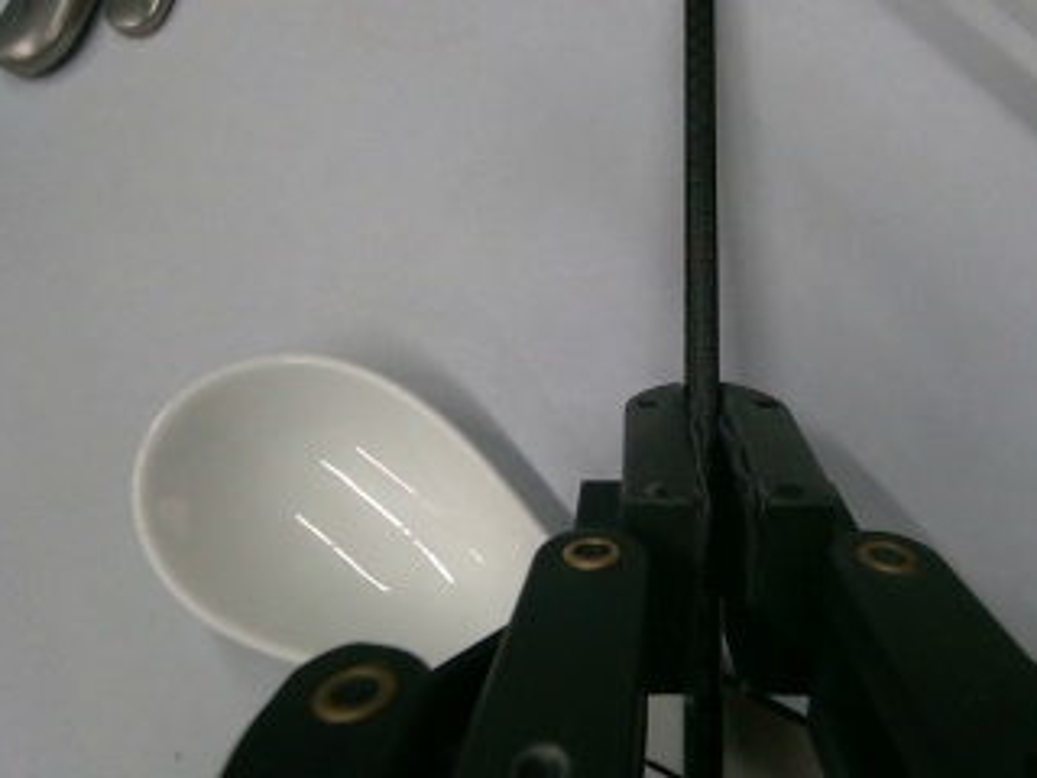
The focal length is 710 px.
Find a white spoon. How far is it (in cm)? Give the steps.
Position in the image: (335, 526)
Endpoints: (265, 650), (397, 386)
Apparent size = √((397 - 265)² + (650 - 386)²) = 295 px
Real size ≈ 4.1 cm
Distance = focal length × real size / apparent size = 710 × 4.1 / 295 = 9.9 cm
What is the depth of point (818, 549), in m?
0.074
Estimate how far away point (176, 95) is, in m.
0.149
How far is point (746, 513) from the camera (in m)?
0.077
